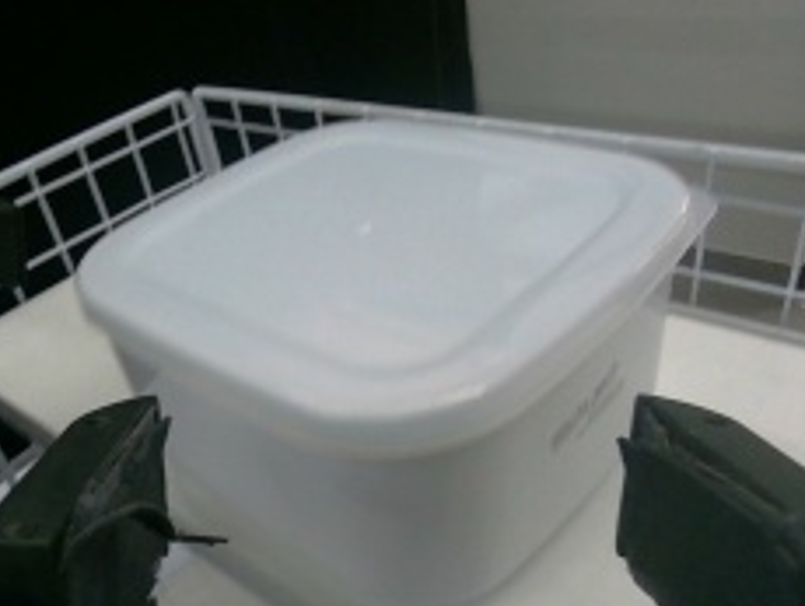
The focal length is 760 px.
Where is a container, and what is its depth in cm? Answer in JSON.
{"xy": [397, 338], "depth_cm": 14.4}
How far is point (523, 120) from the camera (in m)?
1.766
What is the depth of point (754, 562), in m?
0.072
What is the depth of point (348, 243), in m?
0.177
